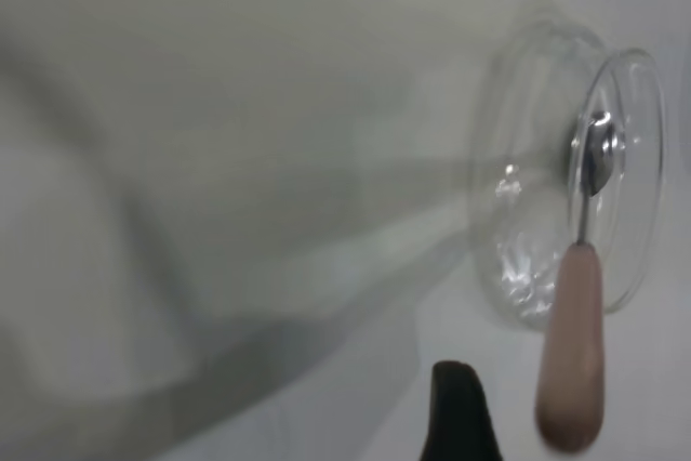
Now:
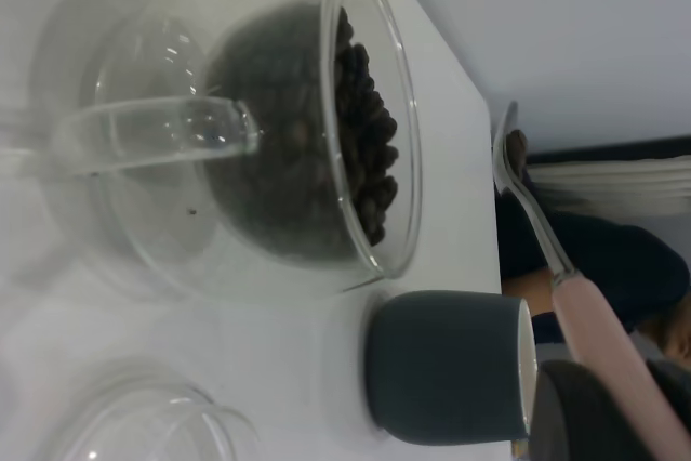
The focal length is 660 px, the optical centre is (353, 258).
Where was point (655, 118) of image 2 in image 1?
out of view
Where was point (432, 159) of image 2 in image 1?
out of view
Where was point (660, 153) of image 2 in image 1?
out of view
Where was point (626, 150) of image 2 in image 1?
out of view
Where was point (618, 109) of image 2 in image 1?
out of view
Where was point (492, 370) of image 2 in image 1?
out of view
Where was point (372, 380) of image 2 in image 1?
out of view
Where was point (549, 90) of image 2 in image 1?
out of view
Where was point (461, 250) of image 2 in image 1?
out of view
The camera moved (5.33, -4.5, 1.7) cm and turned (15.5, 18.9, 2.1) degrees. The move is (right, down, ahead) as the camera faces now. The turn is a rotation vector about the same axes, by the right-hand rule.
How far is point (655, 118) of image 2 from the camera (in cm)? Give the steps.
In image 1: out of view, so can't triangulate
Estimated depth ≈ 107.7 cm
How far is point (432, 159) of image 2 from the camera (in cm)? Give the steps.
In image 1: out of view, so can't triangulate
Estimated depth ≈ 59.4 cm
